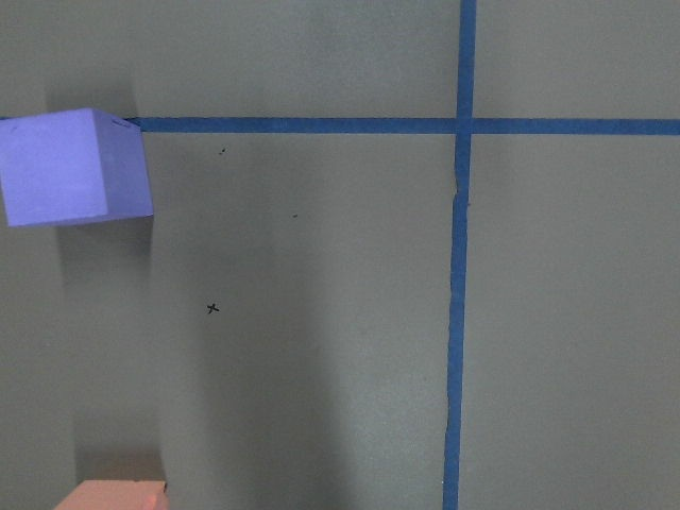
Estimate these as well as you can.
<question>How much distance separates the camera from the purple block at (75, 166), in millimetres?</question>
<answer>272</answer>
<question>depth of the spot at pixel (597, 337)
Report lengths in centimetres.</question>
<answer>32.6</answer>
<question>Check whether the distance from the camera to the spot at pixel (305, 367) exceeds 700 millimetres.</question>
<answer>No</answer>
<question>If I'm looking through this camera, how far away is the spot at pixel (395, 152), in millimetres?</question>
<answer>322</answer>
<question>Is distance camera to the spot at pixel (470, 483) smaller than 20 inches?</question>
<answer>Yes</answer>
